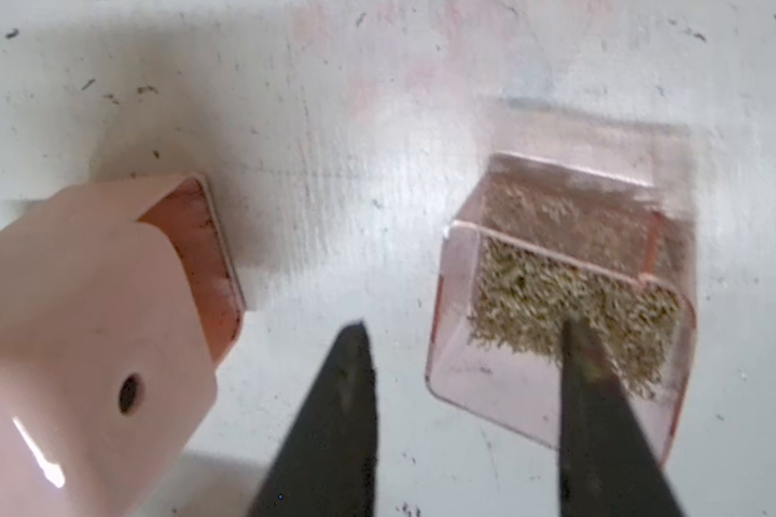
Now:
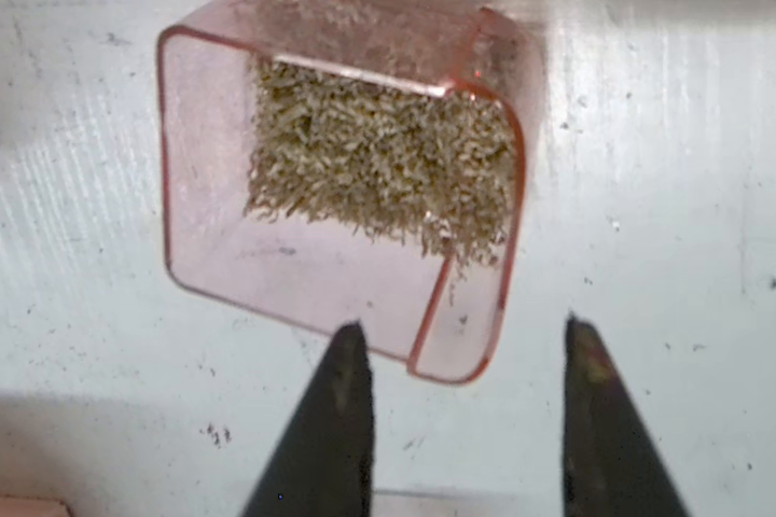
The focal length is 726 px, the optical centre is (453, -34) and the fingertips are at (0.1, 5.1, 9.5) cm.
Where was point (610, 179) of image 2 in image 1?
[739, 340]
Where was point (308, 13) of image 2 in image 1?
[529, 204]
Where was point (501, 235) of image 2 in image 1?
[656, 377]
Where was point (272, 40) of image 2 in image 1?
[502, 222]
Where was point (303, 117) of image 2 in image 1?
[519, 277]
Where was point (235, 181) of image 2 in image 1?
[462, 318]
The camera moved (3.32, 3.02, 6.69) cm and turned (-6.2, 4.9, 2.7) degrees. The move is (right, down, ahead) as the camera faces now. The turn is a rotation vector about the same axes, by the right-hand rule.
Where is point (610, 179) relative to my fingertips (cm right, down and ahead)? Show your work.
Match in image 1: (739, 340)
Lens distortion: small
Corrected for the turn = (739, 340) rotated by (6.2, -4.9, -2.7) degrees = (672, 225)
Shift in x = 672 - 610 = 62 px
Pixels from centre = 672 - 453 = 219 px
Depth = (focal length × move right - pixels from centre × move ahead) / shift = (726 × 3.32 - 219 × 6.69) / 62 = (2410.32 - 1465.11) / 62 = 945.21 / 62 = 15.2 cm
Right of the camera ≈ 3.3 cm
Down from the camera ≈ 4.2 cm
From the fingertips = (right, down, depth) - fingertips = (3.3, 4.2, 15.2) - (0.1, 5.1, 9.5) = (3.2, -0.9, 5.7) cm
Between the fingers? no
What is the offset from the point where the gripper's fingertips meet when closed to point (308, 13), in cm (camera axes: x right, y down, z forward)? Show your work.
Match in image 1: (529, 204)
Lens distortion: small
Corrected for the turn = (529, 204) rotated by (6.2, -4.9, -2.7) degrees = (474, 116)
Shift in x = 474 - 308 = 166 px
Pixels from centre = 474 - 453 = 21 px
Depth = (focal length × move right - pixels from centre × move ahead) / shift = (726 × 3.32 - 21 × 6.69) / 166 = (2410.32 - 140.49) / 166 = 2269.83 / 166 = 13.7 cm
Right of the camera = (x - centre x) × depth / focal length = (308 - 453) × 13.7 / 726 = -2.7 cm
Down from the camera = (y - centre y) × depth / focal length = (13 - (-34)) × 13.7 / 726 = 0.9 cm
From the fingertips = (right, down, depth) - fingertips = (-2.7, 0.9, 13.7) - (0.1, 5.1, 9.5) = (-2.8, -4.2, 4.2) cm
Between the fingers? no
